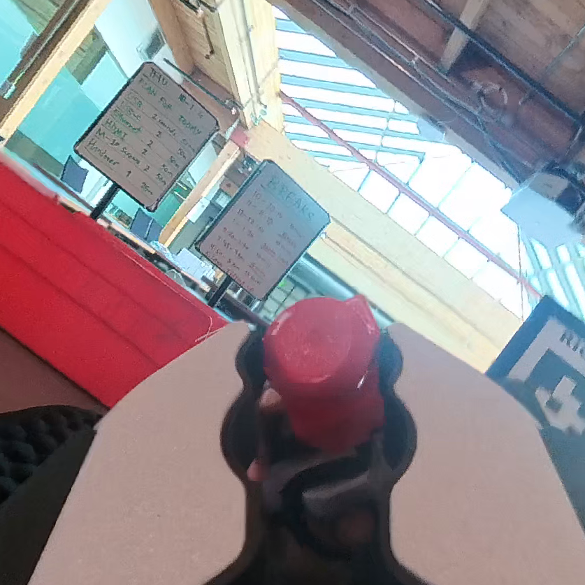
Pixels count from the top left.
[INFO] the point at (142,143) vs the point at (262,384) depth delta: 151 cm
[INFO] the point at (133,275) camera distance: 43 cm
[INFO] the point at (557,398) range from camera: 69 cm
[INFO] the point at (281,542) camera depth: 21 cm
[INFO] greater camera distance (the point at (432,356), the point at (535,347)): the point at (535,347)
